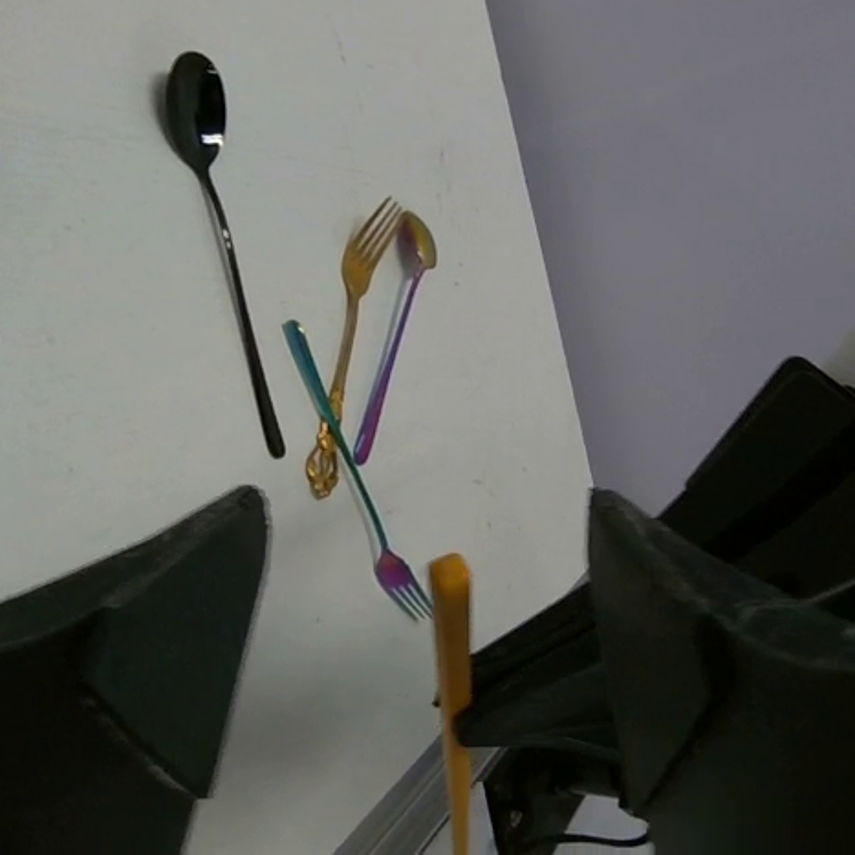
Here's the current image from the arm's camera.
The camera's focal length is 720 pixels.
Query: Tell me the gap between the fingertips and the wooden orange-toned chopstick. (in centimeters) Number only.
Result: 2.2
